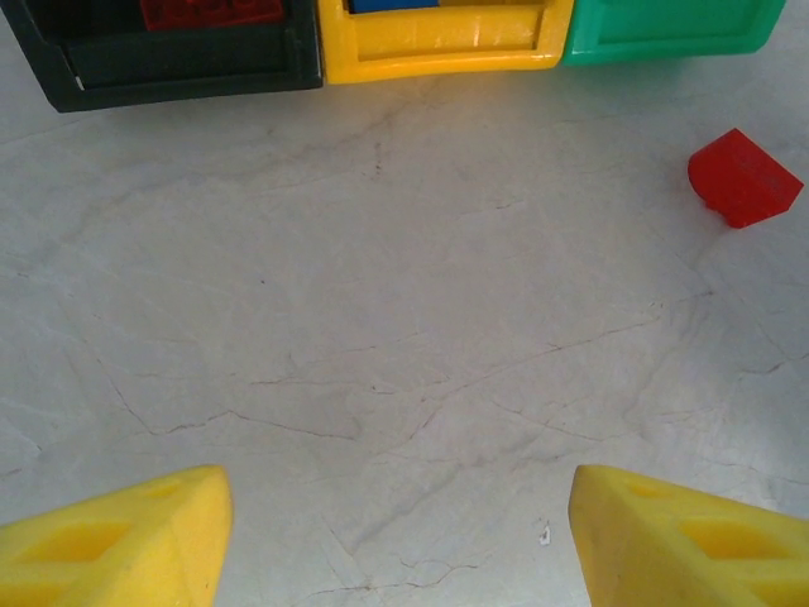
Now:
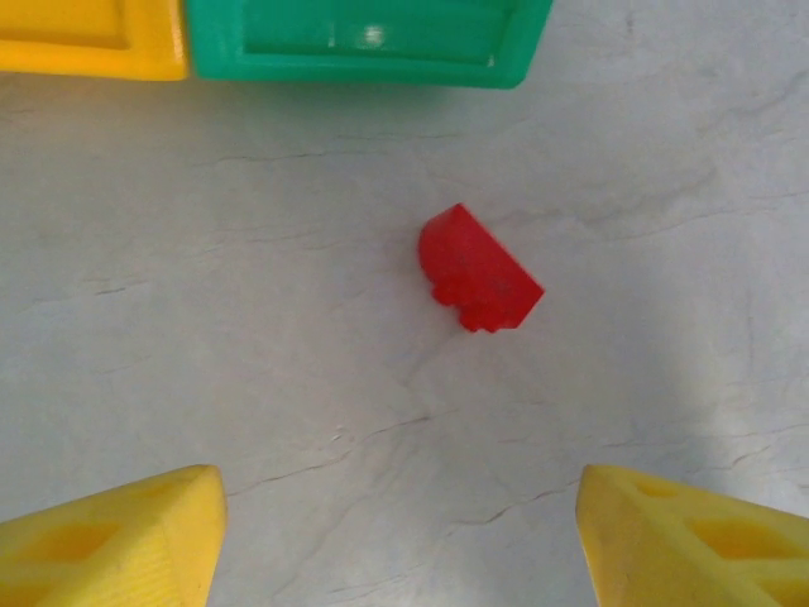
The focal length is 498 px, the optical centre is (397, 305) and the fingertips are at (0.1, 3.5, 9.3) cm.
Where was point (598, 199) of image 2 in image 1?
out of view
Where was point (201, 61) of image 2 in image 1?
[570, 53]
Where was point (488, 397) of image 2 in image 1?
[754, 279]
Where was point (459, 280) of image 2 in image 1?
[726, 189]
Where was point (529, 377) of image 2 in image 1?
[782, 265]
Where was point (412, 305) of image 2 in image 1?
[689, 213]
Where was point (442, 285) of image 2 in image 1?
[711, 196]
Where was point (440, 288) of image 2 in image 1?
[709, 199]
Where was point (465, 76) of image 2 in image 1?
[726, 46]
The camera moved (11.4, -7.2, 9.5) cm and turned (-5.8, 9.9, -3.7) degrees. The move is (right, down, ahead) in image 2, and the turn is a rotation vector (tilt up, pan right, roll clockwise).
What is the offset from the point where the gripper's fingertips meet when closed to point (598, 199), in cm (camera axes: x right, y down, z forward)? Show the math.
In image 1: out of view, so can't triangulate
Estimated depth ≈ 23.5 cm
Right of the camera = (x - centre x) * depth / focal length = (598 - 397) * 23.5 / 498 = 9.5 cm
Down from the camera = (y - centre y) * depth / focal length = (199 - 305) * 23.5 / 498 = -5.0 cm
From the fingertips = (right, down, depth) - fingertips = (9.5, -5.0, 23.5) - (0.1, 3.5, 9.3) = (9.4, -8.5, 14.2) cm
Between the fingers? no
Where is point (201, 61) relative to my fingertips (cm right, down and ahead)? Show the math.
In image 1: (570, 53)
Lens distortion: small
Corrected for the turn = (570, 53) rotated by (5.8, -9.9, 3.7) degrees = (502, 9)
Parallax in x = 502 - 201 = 301 px
Pixels from centre = 502 - 397 = 105 px
Depth = (focal length * move right - pixels from centre * move ahead) / parallax = (498 * 11.4 - 105 * 9.5) / 301 = (5677.2 - 997.5) / 301 = 4679.7 / 301 = 15.5 cm
Right of the camera = (x - centre x) * depth / focal length = (201 - 397) * 15.5 / 498 = -6.1 cm
Down from the camera = (y - centre y) * depth / focal length = (61 - 305) * 15.5 / 498 = -7.6 cm
From the fingertips = (right, down, depth) - fingertips = (-6.1, -7.6, 15.5) - (0.1, 3.5, 9.3) = (-6.2, -11.1, 6.2) cm
Between the fingers? no
